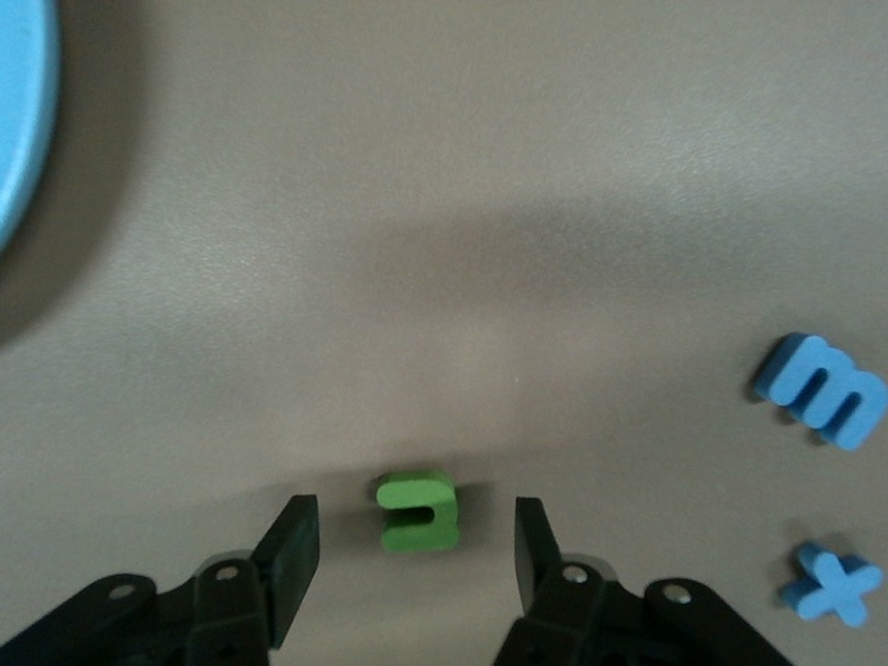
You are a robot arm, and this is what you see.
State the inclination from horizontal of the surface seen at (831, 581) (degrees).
roughly 2 deg

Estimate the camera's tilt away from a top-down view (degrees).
roughly 8 deg

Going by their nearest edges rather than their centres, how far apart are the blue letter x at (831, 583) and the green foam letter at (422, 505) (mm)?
roughly 113 mm

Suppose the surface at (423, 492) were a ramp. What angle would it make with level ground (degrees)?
roughly 6 deg

